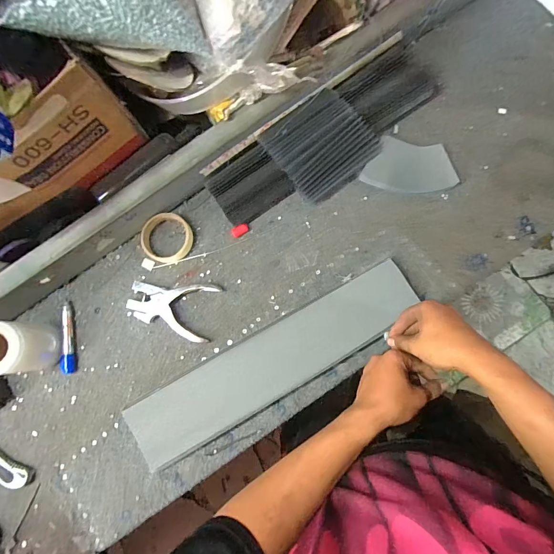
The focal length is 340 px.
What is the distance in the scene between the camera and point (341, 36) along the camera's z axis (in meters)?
0.54

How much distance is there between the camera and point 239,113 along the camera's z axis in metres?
0.54

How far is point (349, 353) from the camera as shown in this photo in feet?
1.78

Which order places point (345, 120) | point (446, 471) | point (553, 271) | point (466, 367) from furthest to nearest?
point (553, 271)
point (345, 120)
point (466, 367)
point (446, 471)

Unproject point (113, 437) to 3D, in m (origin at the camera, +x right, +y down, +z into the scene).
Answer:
(-0.273, 0.268, 0.564)

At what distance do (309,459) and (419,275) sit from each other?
13.43 inches

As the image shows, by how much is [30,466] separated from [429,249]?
2.491 feet

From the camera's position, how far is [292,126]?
57.0 cm

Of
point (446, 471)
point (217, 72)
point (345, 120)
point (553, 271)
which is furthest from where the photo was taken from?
point (553, 271)

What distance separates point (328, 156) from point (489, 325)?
120.0 cm

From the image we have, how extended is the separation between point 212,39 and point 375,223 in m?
0.36

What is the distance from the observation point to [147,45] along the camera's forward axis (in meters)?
0.43

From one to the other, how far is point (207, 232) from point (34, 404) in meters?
0.42

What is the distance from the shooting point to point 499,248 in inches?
21.83

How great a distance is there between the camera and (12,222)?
54.0 cm

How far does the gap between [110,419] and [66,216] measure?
37.2cm

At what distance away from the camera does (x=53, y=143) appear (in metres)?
0.46

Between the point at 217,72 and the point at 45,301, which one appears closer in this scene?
the point at 217,72

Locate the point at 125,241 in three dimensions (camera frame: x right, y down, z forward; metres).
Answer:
(-0.271, -0.063, 0.603)

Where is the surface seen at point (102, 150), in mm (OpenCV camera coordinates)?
(-280, -203, 544)

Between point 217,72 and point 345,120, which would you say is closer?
point 217,72

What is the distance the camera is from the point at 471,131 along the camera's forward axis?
588 mm

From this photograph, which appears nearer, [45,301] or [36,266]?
[36,266]
